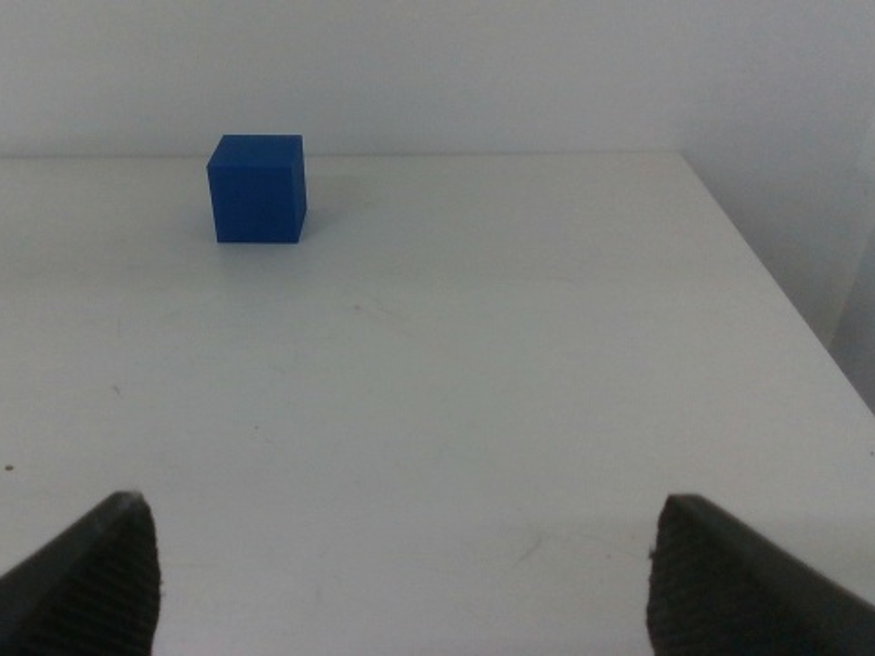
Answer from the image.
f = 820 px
Query: is the blue cube left of the jaws
Answer yes or no.
Result: yes
Query: Advance the TCP 50 cm along its approach direction: would it remain short of the blue cube? Answer yes or no.
Result: no
